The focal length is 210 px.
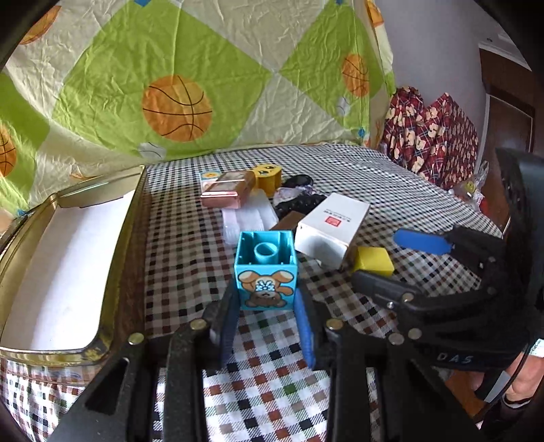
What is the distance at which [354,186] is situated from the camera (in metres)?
0.313

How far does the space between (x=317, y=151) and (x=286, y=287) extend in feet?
1.429

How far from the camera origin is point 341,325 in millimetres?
76

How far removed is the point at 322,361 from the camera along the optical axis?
65mm

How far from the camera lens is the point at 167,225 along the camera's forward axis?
0.246 meters

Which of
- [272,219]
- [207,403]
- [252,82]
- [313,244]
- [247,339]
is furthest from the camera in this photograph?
[252,82]

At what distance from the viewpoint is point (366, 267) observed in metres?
0.150

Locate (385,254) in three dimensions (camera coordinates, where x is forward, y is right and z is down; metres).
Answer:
(0.160, 0.105, 0.019)

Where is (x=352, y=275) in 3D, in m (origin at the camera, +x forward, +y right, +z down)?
(0.147, 0.066, 0.033)

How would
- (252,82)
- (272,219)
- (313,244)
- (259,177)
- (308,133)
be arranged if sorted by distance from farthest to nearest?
(308,133), (252,82), (259,177), (272,219), (313,244)

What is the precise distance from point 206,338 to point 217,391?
6.6cm

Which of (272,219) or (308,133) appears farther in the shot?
(308,133)

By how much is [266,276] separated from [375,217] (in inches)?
8.02

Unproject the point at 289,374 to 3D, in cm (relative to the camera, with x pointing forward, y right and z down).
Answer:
(11.2, 1.5, 9.2)

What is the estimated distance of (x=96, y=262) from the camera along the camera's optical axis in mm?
187

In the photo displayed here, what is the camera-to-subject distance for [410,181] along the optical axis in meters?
0.357

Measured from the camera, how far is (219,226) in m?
0.239

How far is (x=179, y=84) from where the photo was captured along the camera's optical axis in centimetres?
32.9

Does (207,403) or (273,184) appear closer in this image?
(207,403)

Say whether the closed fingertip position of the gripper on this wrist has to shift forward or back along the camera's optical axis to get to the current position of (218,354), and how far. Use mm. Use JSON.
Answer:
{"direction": "back", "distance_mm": 62}

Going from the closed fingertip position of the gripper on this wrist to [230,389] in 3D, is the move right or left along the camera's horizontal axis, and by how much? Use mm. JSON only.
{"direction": "left", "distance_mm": 22}

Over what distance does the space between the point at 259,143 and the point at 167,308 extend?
1.520 feet

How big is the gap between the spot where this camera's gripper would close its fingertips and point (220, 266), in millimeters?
73

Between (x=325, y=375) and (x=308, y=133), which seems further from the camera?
(x=308, y=133)

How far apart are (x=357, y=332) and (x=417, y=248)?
0.464ft

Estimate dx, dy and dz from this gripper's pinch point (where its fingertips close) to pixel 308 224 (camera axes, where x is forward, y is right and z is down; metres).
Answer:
(0.028, 0.033, -0.041)

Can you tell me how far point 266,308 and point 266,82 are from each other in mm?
499
